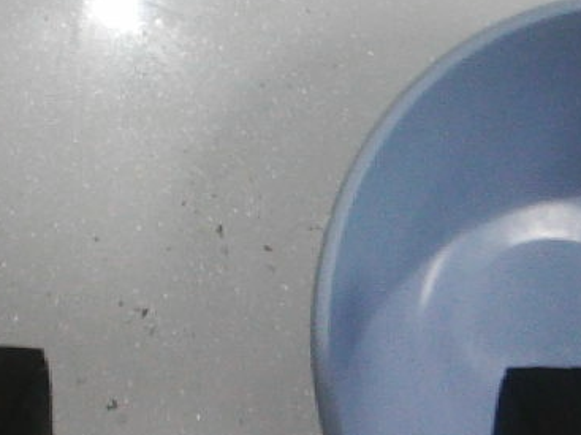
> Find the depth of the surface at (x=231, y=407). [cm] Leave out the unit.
19.2
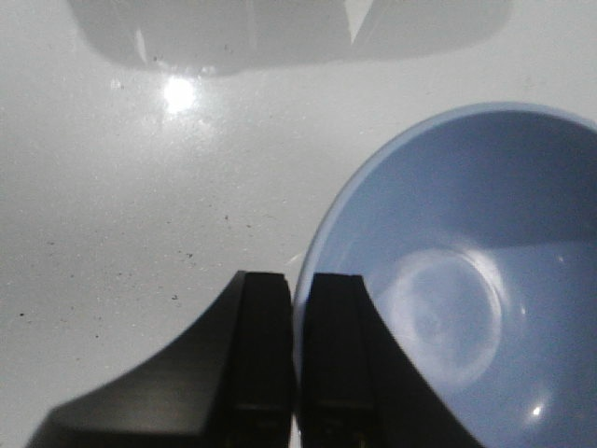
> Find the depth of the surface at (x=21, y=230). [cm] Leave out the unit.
23.8
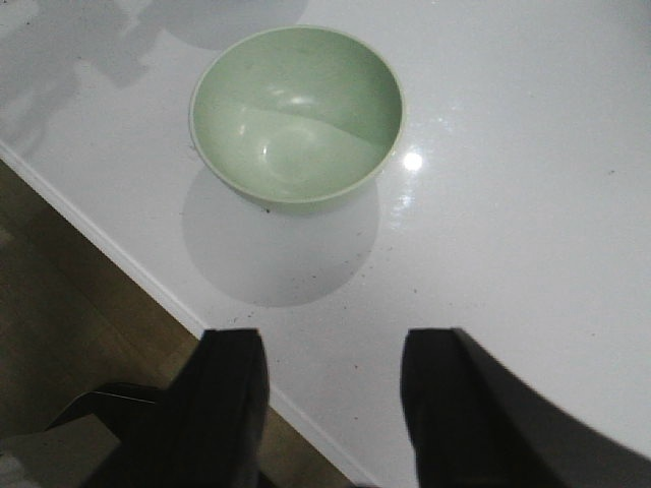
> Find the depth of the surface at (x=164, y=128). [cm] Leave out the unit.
38.1
